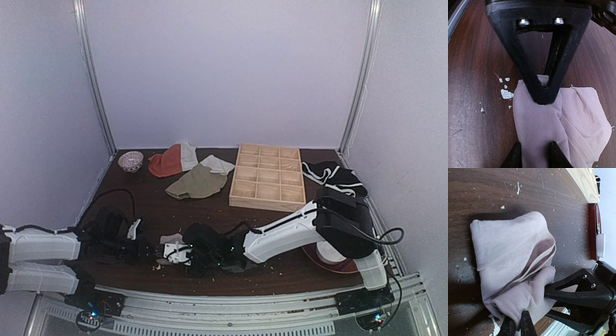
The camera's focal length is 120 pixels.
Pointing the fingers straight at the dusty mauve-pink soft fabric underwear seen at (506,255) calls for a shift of 1 centimetre left and 5 centimetres up.
